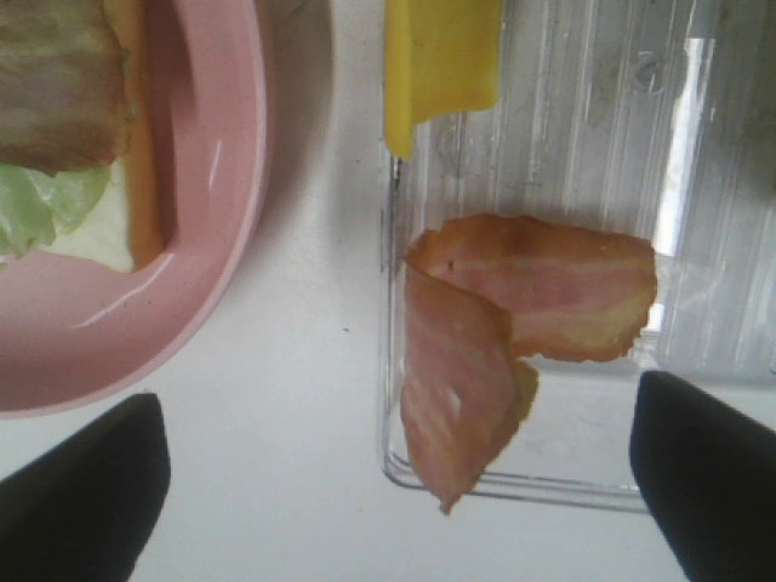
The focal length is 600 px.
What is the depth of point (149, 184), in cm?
17.7
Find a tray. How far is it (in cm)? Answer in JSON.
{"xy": [632, 124], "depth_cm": 17.0}
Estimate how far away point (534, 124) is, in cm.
17.3
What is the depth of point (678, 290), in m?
0.18
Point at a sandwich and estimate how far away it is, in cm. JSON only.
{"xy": [79, 188], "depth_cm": 16.3}
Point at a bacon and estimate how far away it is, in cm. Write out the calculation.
Position in the image: (467, 394)
Opposite edges: (464, 491), (472, 295)
Size in the image = √((472 - 464)² + (491 - 295)²) = 196 px
Physical size ≈ 4.1 cm
Depth = focal length · physical size / size in the image = 600 · 4.1 / 196 = 12.6 cm
